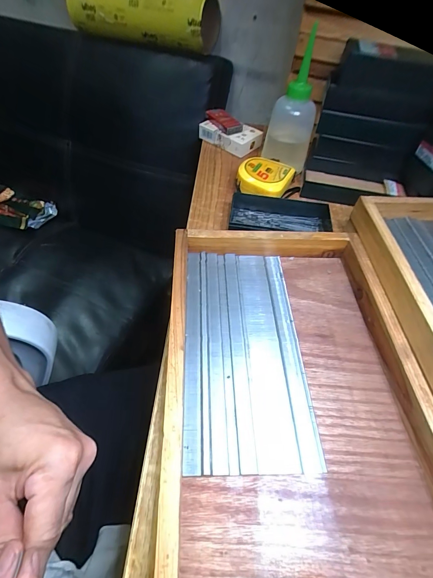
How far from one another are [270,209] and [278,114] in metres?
0.128

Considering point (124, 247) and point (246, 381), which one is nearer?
point (246, 381)

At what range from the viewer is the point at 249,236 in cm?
33.0

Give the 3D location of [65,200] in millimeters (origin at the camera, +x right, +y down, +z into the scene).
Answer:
(-515, -300, 1042)

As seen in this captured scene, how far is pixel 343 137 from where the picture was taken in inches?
16.94

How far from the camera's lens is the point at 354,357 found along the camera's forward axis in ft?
0.914

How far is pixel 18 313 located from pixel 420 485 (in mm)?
476

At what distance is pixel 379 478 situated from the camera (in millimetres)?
219

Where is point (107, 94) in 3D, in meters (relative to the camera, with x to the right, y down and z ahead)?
(-0.274, -0.487, 0.767)

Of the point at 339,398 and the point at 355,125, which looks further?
the point at 355,125

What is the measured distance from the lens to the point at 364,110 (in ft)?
1.309

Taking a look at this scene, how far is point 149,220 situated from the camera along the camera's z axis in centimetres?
100.2

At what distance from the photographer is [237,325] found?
28.8 centimetres

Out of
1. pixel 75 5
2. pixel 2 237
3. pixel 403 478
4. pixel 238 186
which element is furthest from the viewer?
pixel 2 237

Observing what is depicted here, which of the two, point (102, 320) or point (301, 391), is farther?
point (102, 320)

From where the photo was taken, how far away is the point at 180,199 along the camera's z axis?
844 mm

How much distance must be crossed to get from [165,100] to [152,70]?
75mm

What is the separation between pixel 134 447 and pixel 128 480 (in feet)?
0.139

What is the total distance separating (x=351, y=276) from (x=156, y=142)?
632 mm

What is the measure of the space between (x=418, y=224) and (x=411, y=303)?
133mm

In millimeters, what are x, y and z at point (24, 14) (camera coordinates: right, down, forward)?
(-541, -774, 863)

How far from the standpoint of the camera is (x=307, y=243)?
1.106ft

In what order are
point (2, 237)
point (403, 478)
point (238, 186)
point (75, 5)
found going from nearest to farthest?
point (403, 478) < point (238, 186) < point (75, 5) < point (2, 237)
